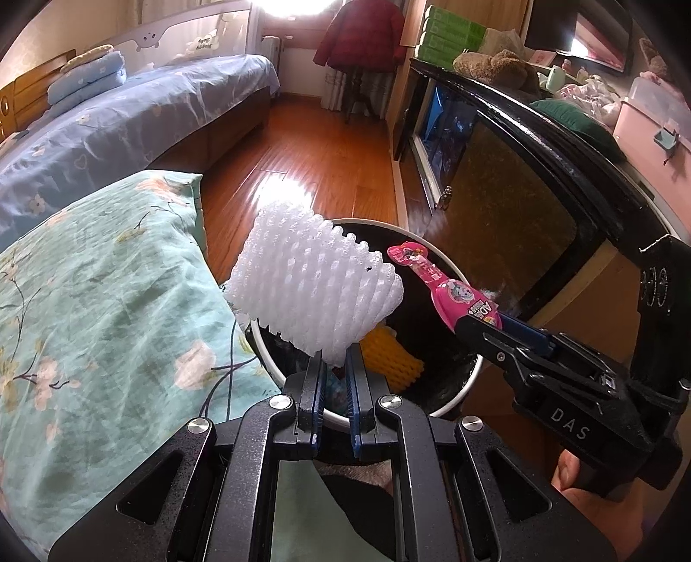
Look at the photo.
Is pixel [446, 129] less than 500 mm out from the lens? no
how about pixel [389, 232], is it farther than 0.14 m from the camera yes
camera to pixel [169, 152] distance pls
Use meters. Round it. 0.67 m from the camera.
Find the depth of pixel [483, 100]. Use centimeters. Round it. Maybe 35 cm.
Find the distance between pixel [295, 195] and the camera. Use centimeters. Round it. 108 cm or so.
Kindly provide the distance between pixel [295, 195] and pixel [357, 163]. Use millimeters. Straight line: 491 mm.
